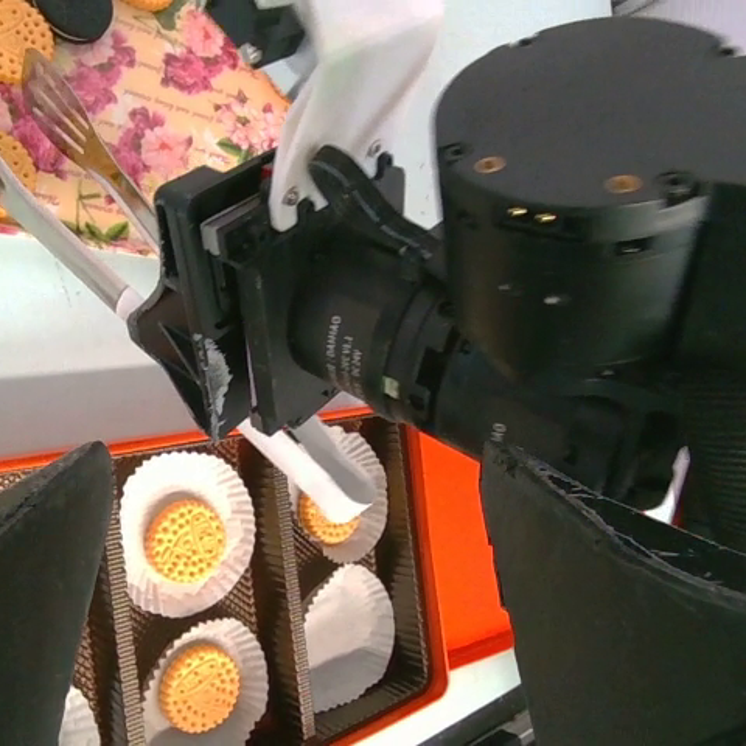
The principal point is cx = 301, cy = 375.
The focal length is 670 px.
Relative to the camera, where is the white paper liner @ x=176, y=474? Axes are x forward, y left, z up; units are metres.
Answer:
(0.391, 0.073, -0.058)
